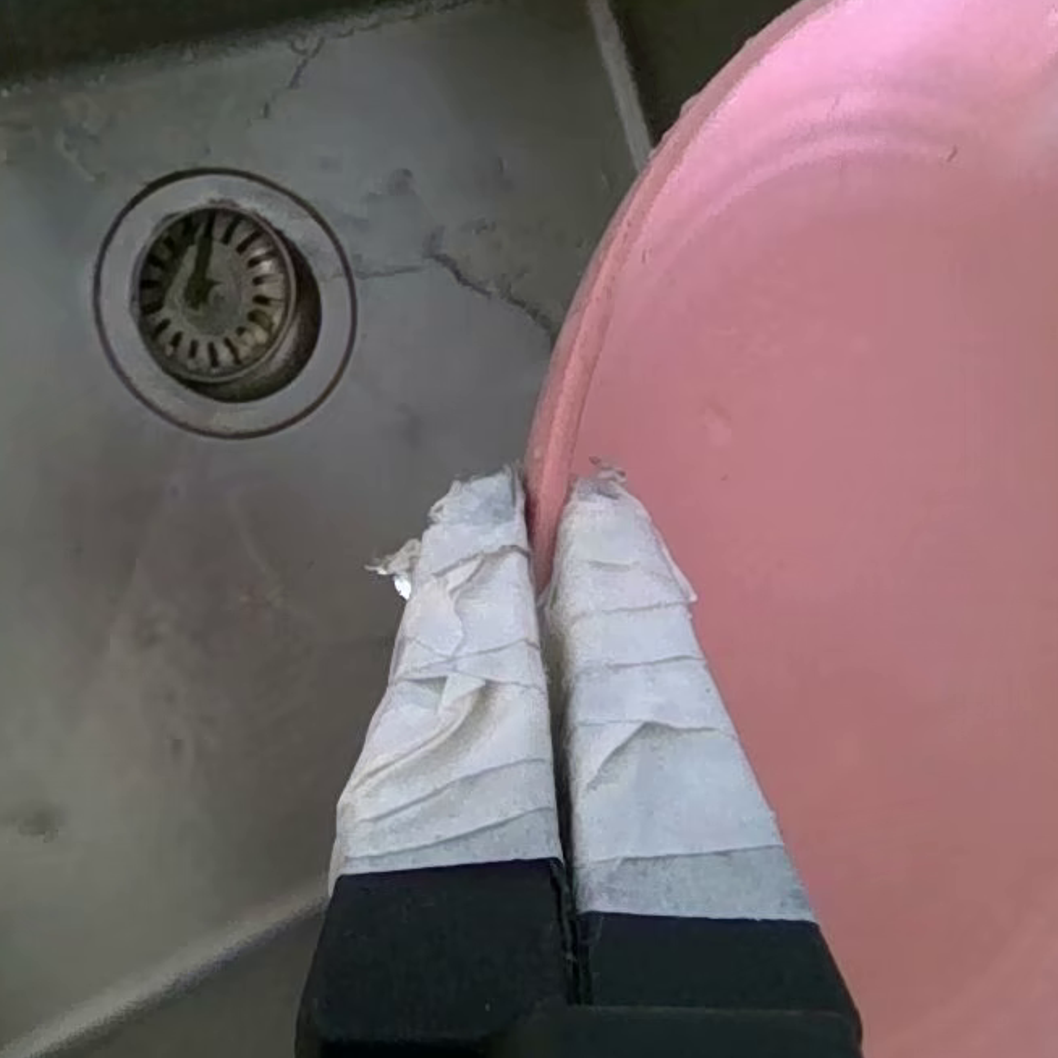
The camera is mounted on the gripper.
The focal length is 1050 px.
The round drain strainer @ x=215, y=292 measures 72 mm across.
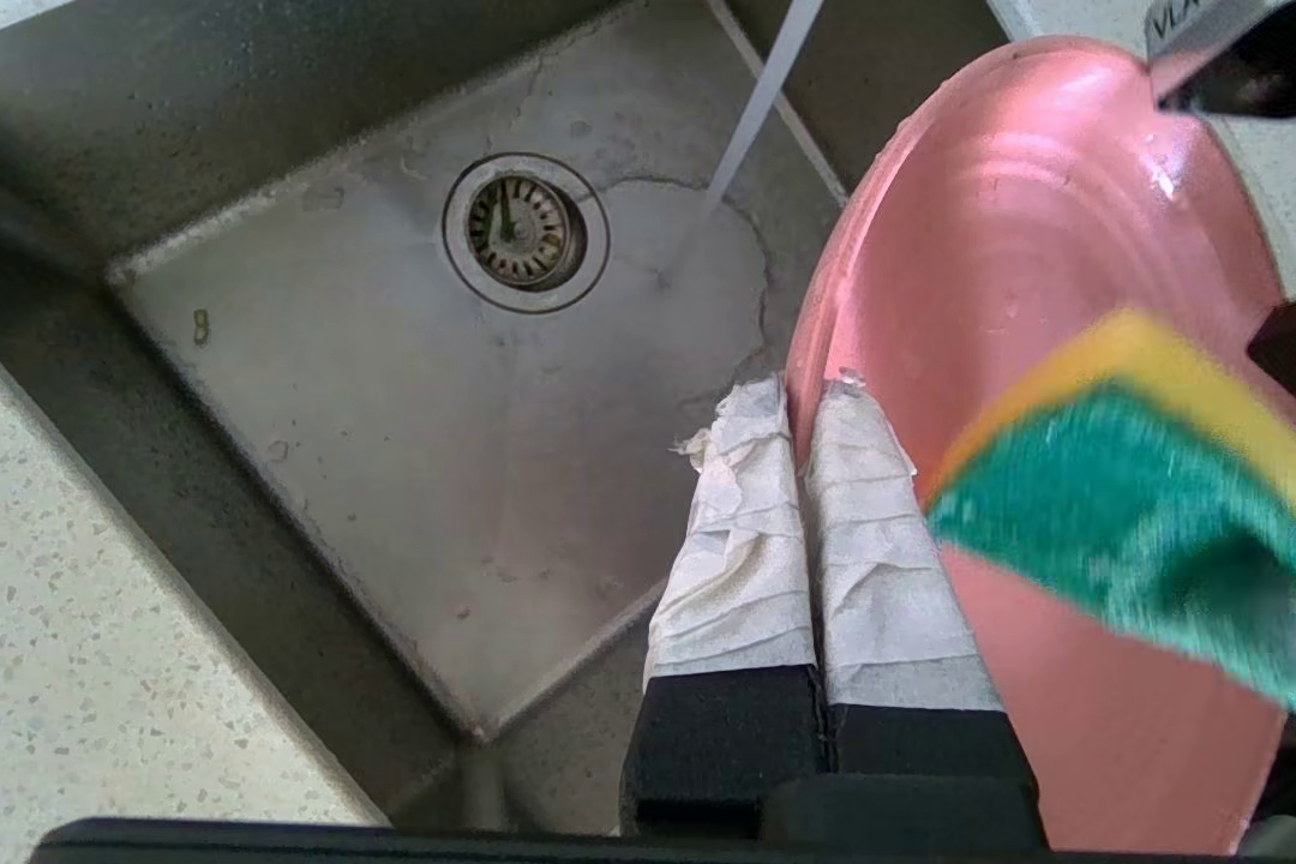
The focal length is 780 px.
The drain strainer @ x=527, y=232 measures 117 mm across.
